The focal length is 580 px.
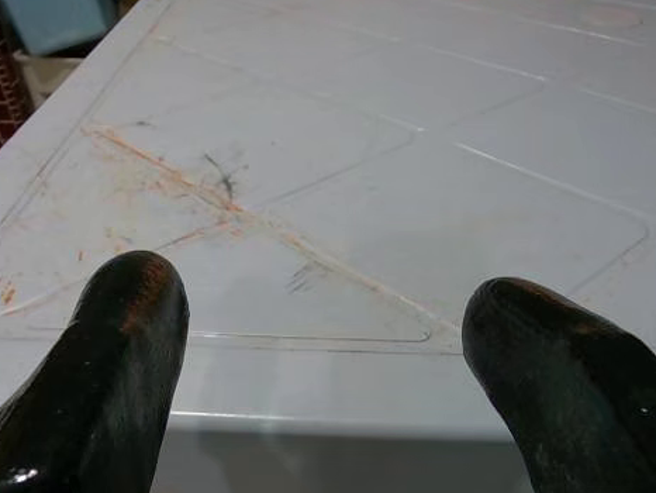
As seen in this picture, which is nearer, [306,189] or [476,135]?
[306,189]

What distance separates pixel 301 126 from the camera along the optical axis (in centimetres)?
31.3

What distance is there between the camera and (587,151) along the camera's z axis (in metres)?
0.30

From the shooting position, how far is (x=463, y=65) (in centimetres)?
39.0

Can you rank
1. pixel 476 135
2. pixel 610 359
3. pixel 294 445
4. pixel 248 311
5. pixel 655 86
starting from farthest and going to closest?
pixel 655 86
pixel 476 135
pixel 248 311
pixel 294 445
pixel 610 359

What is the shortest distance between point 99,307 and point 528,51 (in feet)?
1.33

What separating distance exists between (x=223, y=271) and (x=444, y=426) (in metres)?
0.10

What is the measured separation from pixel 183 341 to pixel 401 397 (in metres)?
0.09

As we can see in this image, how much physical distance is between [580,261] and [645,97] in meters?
0.18

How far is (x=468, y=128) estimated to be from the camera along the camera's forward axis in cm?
31.6

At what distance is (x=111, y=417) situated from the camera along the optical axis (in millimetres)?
63

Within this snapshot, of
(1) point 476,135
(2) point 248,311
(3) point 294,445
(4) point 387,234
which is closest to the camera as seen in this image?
(3) point 294,445

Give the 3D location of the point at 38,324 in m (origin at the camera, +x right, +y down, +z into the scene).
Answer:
(-0.100, 0.027, 0.191)

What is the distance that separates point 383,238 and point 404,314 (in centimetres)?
4.4

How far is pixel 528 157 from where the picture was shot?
11.52 inches

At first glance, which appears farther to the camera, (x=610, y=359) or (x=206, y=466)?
(x=206, y=466)

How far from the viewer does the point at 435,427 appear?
16.6 cm

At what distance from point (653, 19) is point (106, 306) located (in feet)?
1.77

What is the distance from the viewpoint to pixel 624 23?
476 millimetres

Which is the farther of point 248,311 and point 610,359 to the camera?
point 248,311

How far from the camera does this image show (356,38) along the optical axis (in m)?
0.43

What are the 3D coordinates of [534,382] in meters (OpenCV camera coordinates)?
(0.030, 0.020, 0.085)

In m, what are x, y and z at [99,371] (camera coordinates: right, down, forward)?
(-0.027, 0.015, 0.066)
